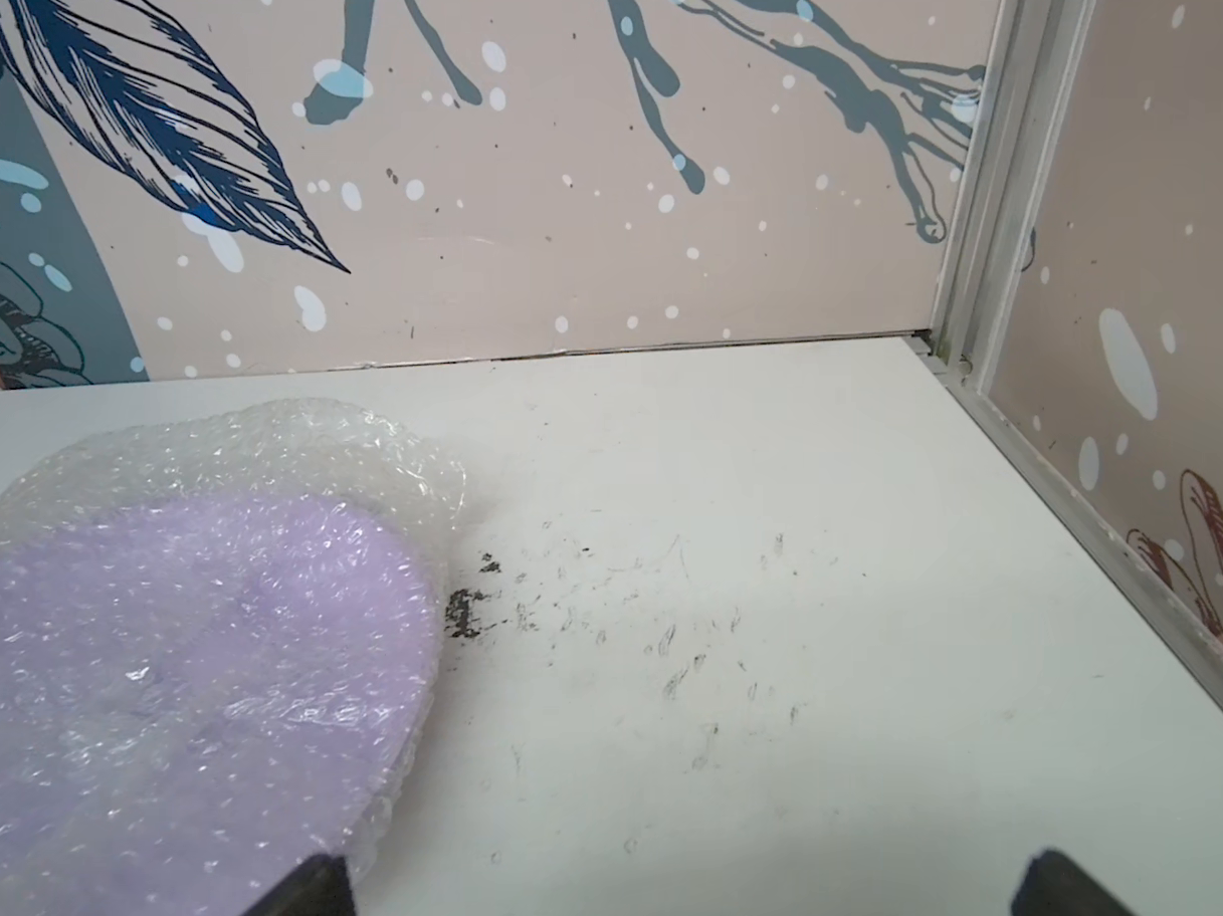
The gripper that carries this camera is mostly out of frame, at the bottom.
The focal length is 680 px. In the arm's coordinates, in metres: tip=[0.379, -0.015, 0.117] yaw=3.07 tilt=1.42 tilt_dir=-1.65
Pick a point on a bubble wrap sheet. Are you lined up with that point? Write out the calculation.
Bubble wrap sheet: pixel (43, 752)
Going straight down, the gripper lands: below the image
Gap right in the image ≈ -0.187 m
Gap up in the image ≈ 0.072 m
Image right, in the arm's axes = (cos(yaw), sin(yaw)) = (cos(3.07), sin(3.07)) = (-0.997, 0.072)
Image up, in the arm's axes = (-sin(yaw), cos(yaw)) = (-0.072, -0.997)
Move = gap right · image right + gap up · image up = -0.187 · (-0.997, 0.072) + 0.072 · (-0.072, -0.997) = (0.181, -0.085) m
New position = tip + move = (0.379, -0.015) + (0.181, -0.085) = (0.560, -0.100) m
Length of the move = √(0.181² + (-0.085)²) = 0.200 m
Lined up (within 0.02 m)? 0.200 ≥ 0.02, so no
